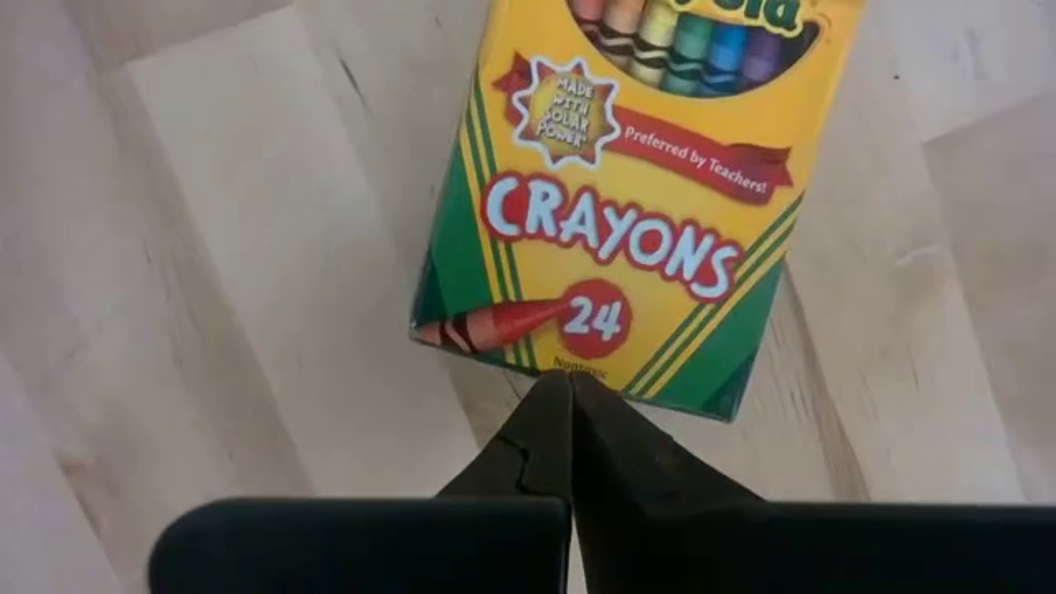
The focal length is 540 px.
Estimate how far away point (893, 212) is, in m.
0.139
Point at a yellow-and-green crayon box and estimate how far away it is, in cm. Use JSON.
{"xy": [642, 197], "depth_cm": 10.6}
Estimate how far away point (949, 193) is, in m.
0.141
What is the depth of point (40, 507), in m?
0.125
